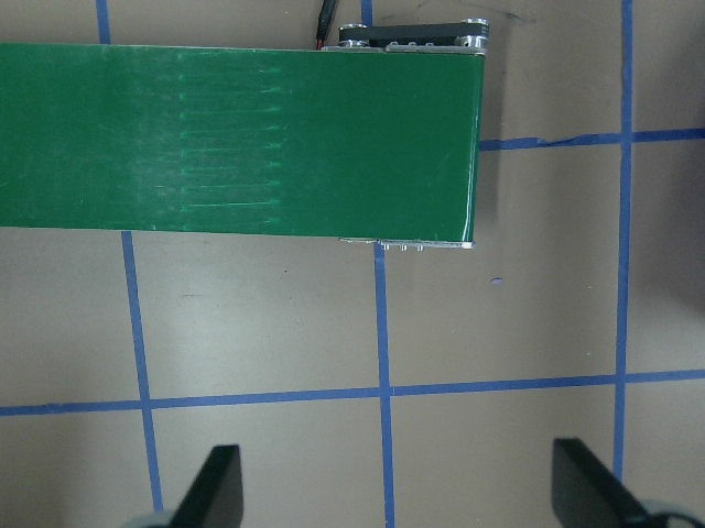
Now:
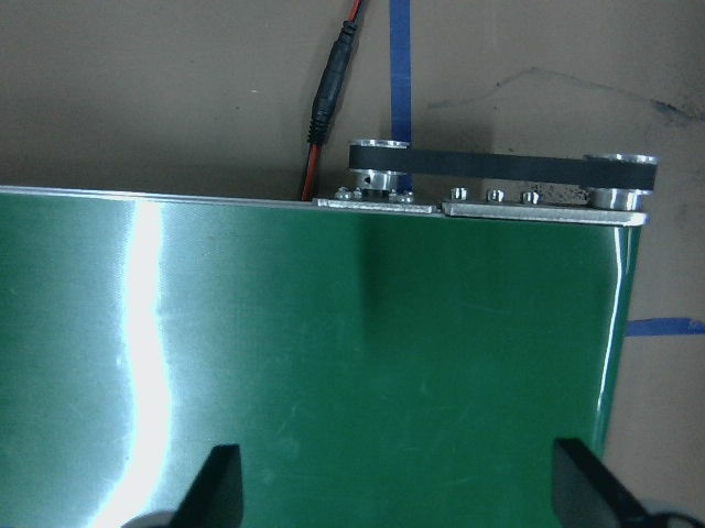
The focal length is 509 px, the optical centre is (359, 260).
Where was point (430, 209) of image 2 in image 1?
[377, 49]
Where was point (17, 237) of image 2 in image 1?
[175, 69]
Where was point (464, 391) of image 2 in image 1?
[401, 145]
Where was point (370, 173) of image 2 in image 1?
[350, 41]
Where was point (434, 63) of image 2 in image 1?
out of view
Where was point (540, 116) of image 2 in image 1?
[443, 22]
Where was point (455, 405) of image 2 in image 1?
[396, 153]
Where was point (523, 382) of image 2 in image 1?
[430, 139]
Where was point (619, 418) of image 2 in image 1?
[502, 201]
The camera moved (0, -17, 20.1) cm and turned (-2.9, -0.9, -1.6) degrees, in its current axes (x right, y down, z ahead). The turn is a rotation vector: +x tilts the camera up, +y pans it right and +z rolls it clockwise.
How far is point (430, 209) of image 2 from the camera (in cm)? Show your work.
In image 1: (377, 49)
Lens distortion: small
With the camera's turn undone = (377, 49) rotated by (2.9, 0.9, 1.6) degrees = (392, 19)
Disparity in y = 19 − 209 = -190 px
Pixels from centre = 19 − 260 = -241 px
Depth = (focal length × move down − pixels from centre × move ahead) ÷ disparity = (509 × (-17) − (-241) × 20.1) ÷ (-190) = (-8653 − (-4844.1)) ÷ (-190) = -3808.9 ÷ (-190) = 20.0 cm
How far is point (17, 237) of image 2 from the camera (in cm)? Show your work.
In image 1: (175, 69)
Lens distortion: small
With the camera's turn undone = (175, 69) rotated by (2.9, 0.9, 1.6) degrees = (186, 35)
Disparity in y = 35 − 237 = -202 px
Pixels from centre = 35 − 260 = -225 px
Depth = (focal length × move down − pixels from centre × move ahead) ÷ disparity = (509 × (-17) − (-225) × 20.1) ÷ (-202) = (-8653 − (-4522.5)) ÷ (-202) = -4130.5 ÷ (-202) = 20.4 cm
